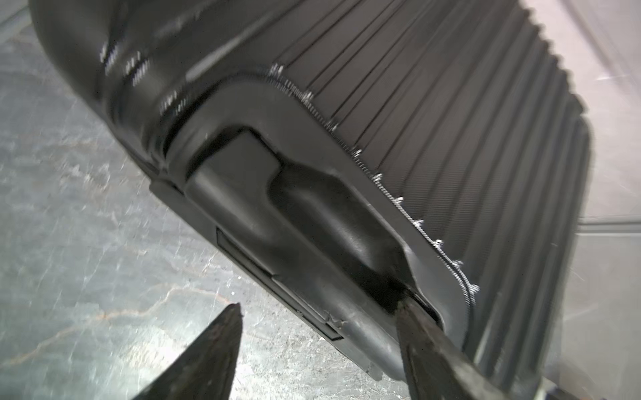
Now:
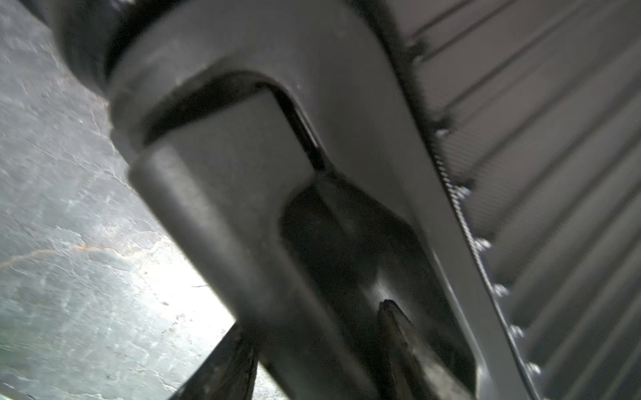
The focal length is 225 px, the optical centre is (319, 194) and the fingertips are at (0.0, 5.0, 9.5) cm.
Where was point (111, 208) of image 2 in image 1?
[122, 274]
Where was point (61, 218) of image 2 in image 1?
[80, 295]
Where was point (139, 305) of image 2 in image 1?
[163, 354]
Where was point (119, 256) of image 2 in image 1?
[136, 315]
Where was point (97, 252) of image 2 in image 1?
[116, 316]
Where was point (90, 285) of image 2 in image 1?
[114, 350]
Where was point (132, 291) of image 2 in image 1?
[154, 344]
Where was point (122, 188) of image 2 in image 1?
[128, 254]
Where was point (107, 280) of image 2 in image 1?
[129, 340]
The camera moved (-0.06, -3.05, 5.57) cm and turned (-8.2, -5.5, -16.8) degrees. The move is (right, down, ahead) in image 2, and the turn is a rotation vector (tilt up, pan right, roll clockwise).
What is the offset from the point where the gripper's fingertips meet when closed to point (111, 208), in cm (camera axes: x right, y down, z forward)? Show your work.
Match in image 1: (122, 274)
Lens distortion: small
Corrected for the turn = (122, 274) rotated by (8.2, 5.5, 16.8) degrees = (152, 184)
Shift in x = 152 - 111 = 41 px
Pixels from centre = 152 - 319 = -167 px
Depth = (focal length * move right - pixels from centre * move ahead) / shift = (225 * (-0.06) - (-167) * 5.57) / 41 = (-13.5 - (-930.19)) / 41 = 916.69 / 41 = 22.4 cm
Right of the camera: about -20.9 cm
Down from the camera: about 1.4 cm
From the fingertips = (right, down, depth) - fingertips = (-20.9, 1.4, 22.4) - (0.0, 5.0, 9.5) = (-20.9, -3.6, 12.9) cm
Between the fingers? no
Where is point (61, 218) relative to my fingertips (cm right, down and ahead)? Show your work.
Match in image 1: (80, 295)
Lens distortion: small
Corrected for the turn = (80, 295) rotated by (8.2, 5.5, 16.8) degrees = (116, 191)
Shift in x = 116 - 61 = 55 px
Pixels from centre = 116 - 319 = -203 px
Depth = (focal length * move right - pixels from centre * move ahead) / shift = (225 * (-0.06) - (-203) * 5.57) / 55 = (-13.5 - (-1130.71)) / 55 = 1117.21 / 55 = 20.3 cm
Right of the camera = (x - centre x) * depth / focal length = (61 - 319) * 20.3 / 225 = -23.3 cm
Down from the camera = (y - centre y) * depth / focal length = (218 - 194) * 20.3 / 225 = 2.2 cm
From the fingertips = (right, down, depth) - fingertips = (-23.3, 2.2, 20.3) - (0.0, 5.0, 9.5) = (-23.3, -2.8, 10.8) cm
Between the fingers? no
